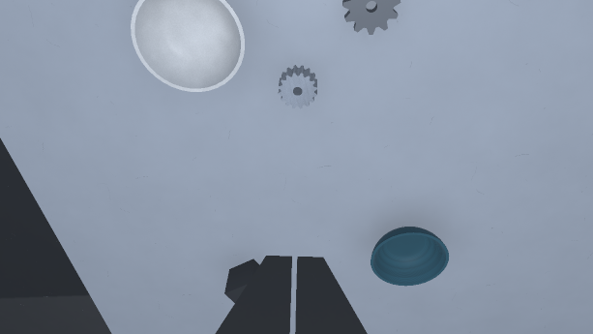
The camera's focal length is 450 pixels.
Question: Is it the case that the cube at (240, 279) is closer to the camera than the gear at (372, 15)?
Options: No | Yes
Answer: No

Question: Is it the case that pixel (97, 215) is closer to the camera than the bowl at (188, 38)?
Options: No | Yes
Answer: No

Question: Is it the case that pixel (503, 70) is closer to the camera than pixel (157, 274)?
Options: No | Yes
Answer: Yes

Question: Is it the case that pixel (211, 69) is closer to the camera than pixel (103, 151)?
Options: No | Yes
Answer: Yes

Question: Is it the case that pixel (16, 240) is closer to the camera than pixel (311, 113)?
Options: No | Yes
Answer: No

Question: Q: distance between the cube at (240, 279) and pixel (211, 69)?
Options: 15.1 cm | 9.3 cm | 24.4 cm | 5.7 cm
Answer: 24.4 cm

